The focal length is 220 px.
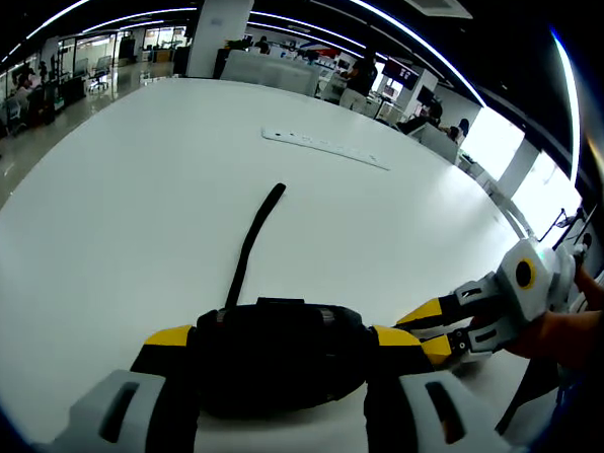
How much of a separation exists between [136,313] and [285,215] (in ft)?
0.588

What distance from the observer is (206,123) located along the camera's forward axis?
1.160ft

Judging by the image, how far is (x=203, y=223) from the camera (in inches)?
7.55

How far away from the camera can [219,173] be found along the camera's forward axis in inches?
9.96

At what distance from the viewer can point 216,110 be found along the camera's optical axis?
0.414 meters

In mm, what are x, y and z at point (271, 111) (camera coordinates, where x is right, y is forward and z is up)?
(-78, 504, 305)

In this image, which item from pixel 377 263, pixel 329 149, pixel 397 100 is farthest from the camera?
pixel 397 100

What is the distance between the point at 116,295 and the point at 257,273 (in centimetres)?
12.5

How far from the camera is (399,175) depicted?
478mm

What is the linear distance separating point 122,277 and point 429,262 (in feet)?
1.204

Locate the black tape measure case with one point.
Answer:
[279, 359]

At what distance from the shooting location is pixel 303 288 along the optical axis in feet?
0.593

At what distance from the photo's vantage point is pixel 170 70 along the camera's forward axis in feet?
10.450

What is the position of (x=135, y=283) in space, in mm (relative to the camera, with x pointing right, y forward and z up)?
(-132, 127, -44)

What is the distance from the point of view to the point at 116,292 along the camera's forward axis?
11.4 centimetres

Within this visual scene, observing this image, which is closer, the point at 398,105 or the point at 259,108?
the point at 259,108

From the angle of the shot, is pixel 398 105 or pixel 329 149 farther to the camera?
pixel 398 105

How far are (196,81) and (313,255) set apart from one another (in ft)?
2.803
